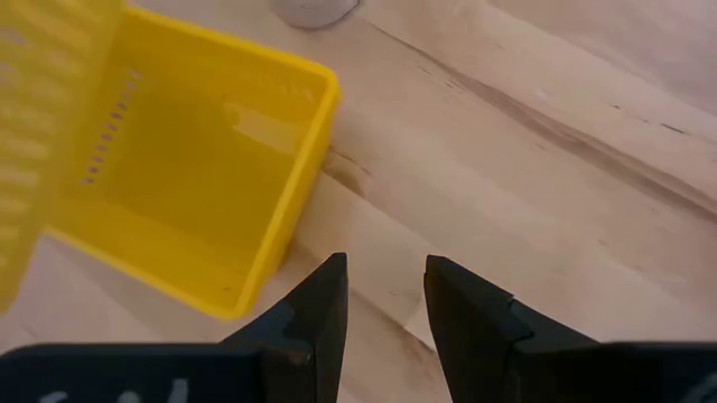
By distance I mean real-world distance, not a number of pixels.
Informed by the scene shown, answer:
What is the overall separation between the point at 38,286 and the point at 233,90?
0.18 metres

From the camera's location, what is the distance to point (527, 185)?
198mm

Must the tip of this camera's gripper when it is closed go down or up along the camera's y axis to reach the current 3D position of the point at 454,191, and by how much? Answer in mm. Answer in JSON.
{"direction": "up", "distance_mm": 25}

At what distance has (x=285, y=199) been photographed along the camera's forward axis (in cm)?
15.1

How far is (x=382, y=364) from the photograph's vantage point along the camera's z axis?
19.6 cm

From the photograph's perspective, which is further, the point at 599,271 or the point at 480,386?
the point at 599,271

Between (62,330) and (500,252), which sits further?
(62,330)

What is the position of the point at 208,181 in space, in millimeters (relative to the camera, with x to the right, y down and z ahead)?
(-90, -14, 223)

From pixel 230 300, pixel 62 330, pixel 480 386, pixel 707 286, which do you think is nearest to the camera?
pixel 480 386

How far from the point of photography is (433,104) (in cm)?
21.2

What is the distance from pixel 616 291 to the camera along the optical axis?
0.18m

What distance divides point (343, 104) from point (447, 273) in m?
0.15

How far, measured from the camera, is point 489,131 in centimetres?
20.5

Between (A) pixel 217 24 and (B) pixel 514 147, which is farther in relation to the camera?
(A) pixel 217 24

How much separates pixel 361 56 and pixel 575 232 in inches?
6.21

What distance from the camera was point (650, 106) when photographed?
0.19 meters

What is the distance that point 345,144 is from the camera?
21.6cm

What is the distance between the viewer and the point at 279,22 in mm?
233

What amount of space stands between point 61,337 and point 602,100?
348mm

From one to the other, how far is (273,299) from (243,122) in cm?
10.9

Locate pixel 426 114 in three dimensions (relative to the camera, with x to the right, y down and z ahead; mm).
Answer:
(41, -52, 211)

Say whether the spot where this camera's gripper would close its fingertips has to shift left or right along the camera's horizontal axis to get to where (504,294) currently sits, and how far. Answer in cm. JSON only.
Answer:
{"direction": "right", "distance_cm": 2.1}

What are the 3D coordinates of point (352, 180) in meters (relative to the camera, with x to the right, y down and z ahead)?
(-0.002, -0.014, 0.212)

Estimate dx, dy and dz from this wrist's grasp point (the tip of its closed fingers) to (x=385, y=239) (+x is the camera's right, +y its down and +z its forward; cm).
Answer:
(0.7, 0.1, 9.6)

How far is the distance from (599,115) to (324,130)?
0.15m

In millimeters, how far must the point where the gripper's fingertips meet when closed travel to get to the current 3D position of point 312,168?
85

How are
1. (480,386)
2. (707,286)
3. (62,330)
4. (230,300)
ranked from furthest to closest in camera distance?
(62,330) → (707,286) → (230,300) → (480,386)
